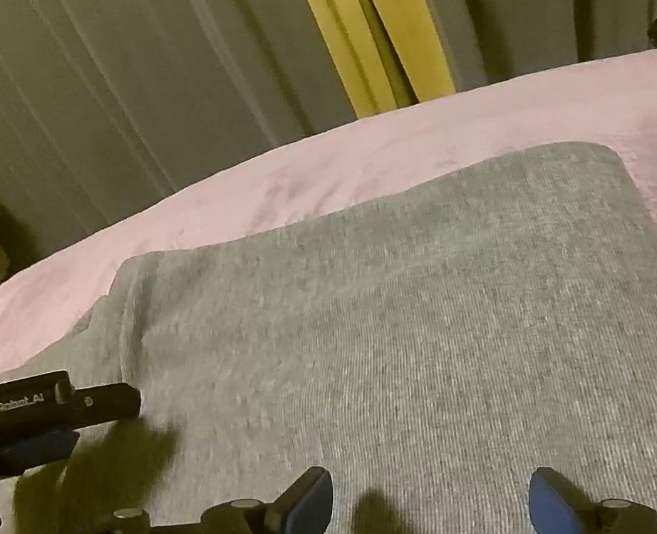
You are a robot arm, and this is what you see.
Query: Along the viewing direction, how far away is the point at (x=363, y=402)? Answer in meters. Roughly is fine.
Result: 0.18
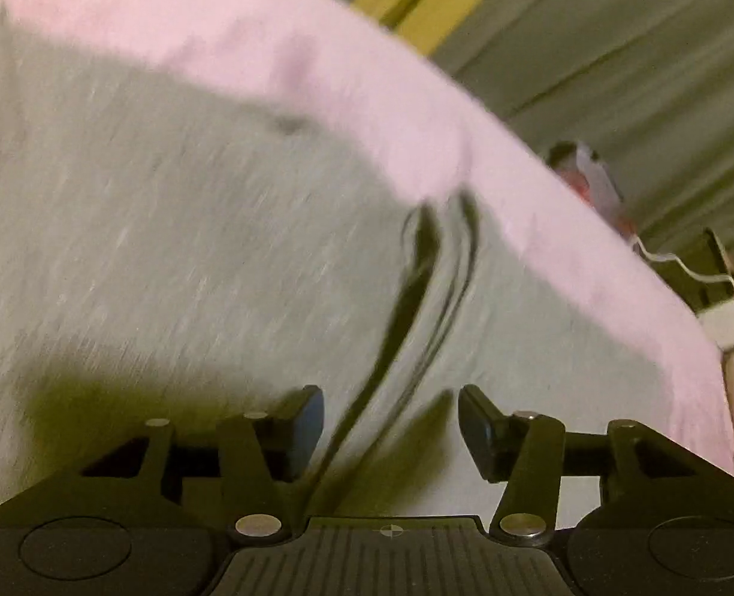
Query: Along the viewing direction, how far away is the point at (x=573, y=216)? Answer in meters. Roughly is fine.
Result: 0.42
